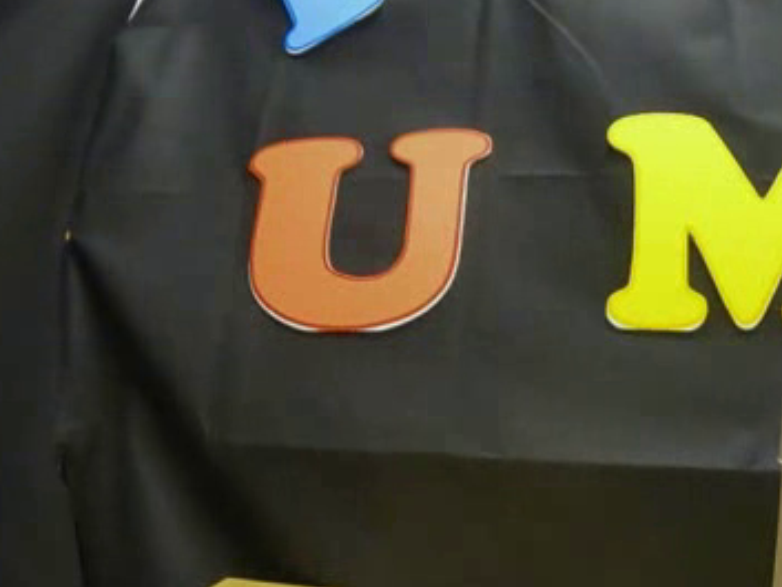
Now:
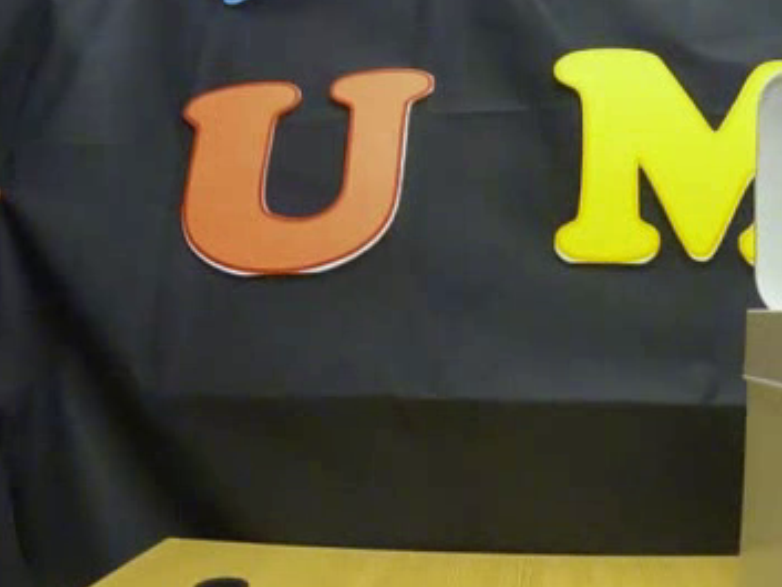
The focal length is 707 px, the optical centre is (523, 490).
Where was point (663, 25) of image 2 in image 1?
[712, 87]
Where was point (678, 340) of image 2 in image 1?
[724, 407]
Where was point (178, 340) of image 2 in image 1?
[243, 390]
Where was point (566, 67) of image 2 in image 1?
[619, 132]
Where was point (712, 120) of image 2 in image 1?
[759, 187]
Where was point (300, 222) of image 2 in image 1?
[362, 281]
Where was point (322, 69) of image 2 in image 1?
[383, 126]
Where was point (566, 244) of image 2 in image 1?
[617, 311]
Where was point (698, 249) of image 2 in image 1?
[744, 317]
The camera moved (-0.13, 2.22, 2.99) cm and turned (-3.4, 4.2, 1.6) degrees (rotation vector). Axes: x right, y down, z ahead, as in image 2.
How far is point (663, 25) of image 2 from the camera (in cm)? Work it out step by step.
Match in image 1: (712, 87)
Lens distortion: too large to triangulate
Depth by eye ≈ 62.8 cm
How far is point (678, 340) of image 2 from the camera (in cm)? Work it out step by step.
Match in image 1: (724, 407)
Lens distortion: too large to triangulate
Depth by eye ≈ 68.7 cm
